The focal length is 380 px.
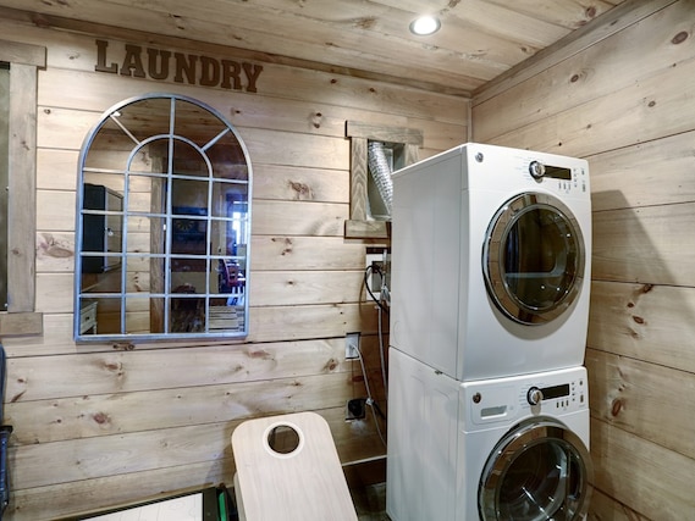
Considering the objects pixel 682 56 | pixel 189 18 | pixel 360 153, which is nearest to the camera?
pixel 682 56

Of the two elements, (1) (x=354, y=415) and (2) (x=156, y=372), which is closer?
(2) (x=156, y=372)

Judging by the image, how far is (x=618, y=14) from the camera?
1527 mm

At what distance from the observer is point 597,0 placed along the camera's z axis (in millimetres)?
1471

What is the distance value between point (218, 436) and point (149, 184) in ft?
4.06

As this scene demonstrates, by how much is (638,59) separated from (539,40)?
0.44 metres

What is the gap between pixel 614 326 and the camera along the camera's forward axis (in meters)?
1.55

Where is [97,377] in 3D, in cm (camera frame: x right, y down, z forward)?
(-111, 52, 168)

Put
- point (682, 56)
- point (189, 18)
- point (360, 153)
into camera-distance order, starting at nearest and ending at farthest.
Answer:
1. point (682, 56)
2. point (189, 18)
3. point (360, 153)

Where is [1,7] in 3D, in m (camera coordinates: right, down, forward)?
(-1.39, -1.02, 1.52)

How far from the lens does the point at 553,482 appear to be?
150 cm

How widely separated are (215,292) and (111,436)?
0.77 m

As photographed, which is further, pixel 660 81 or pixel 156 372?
pixel 156 372

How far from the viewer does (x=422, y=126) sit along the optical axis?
224cm

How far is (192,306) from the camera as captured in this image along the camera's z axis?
181cm

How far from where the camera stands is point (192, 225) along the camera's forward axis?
1.80 meters

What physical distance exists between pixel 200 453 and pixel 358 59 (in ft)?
6.86

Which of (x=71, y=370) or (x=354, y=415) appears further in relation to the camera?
(x=354, y=415)

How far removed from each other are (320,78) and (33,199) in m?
1.42

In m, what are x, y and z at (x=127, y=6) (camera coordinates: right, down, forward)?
(-0.88, -1.01, 1.51)

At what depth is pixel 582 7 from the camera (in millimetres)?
1515

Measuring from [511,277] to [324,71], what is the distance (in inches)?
55.9

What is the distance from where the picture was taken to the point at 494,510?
132 centimetres
